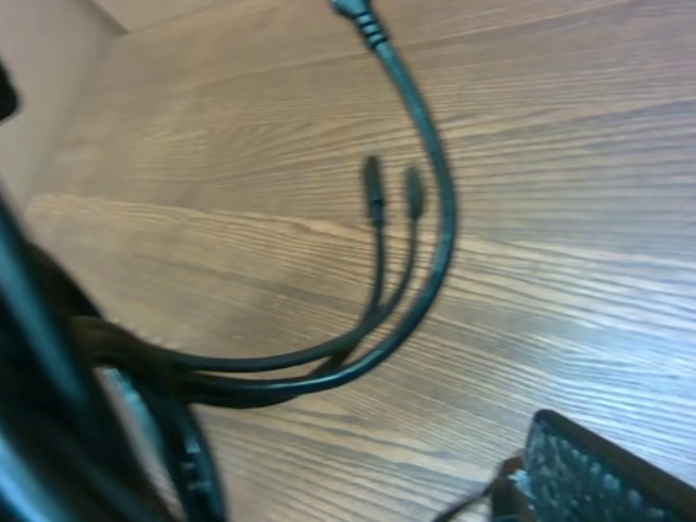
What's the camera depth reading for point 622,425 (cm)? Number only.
29.6
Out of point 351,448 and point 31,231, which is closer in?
point 351,448
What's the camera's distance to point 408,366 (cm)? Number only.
37.3
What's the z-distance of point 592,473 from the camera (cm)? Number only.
7.9
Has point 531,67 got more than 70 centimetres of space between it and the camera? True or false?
false
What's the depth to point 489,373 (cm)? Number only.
34.3
